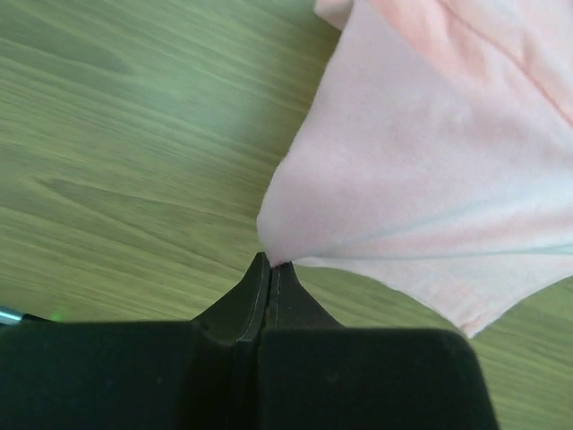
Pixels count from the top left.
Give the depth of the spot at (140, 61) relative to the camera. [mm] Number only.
151
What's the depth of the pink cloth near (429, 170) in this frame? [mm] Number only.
168
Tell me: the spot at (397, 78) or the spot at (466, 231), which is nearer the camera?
spot at (397, 78)
